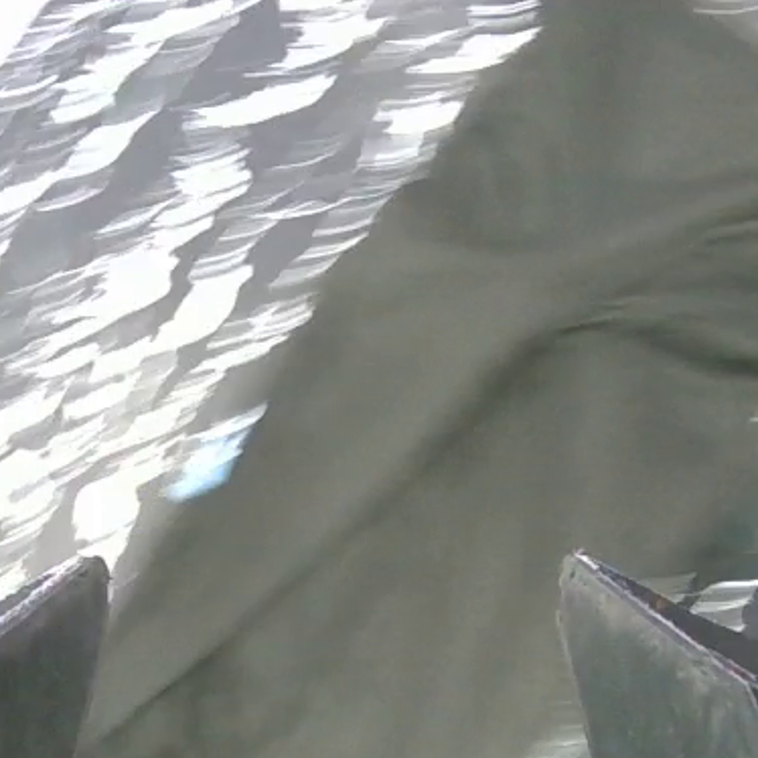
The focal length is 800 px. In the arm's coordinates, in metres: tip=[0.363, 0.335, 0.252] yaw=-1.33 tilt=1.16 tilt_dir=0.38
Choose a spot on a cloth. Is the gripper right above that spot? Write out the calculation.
Cloth: at (663, 230)
Where the gripper would land: (497, 645)
Error right in the picture ~ 0.093 m
Error up in the picture ~ 0.195 m
Picture right, in the arm's axes = (cos(yaw), sin(yaw)) = (cos(-1.33), sin(-1.33)) = (0.238, -0.971)
Picture up, in the arm's axes = (-sin(yaw), cos(yaw)) = (0.971, 0.238)
Move = error right * picture right + error up * picture up = 0.093 * (0.238, -0.971) + 0.195 * (0.971, 0.238) = (0.211, -0.044) m
New position = tip + move = (0.363, 0.335) + (0.211, -0.044) = (0.574, 0.291) m
Distance to move = sqrt(0.211**2 + (-0.044)**2) = 0.216 m
Lined up (within 0.02 m)? 0.216 >= 0.02, so no
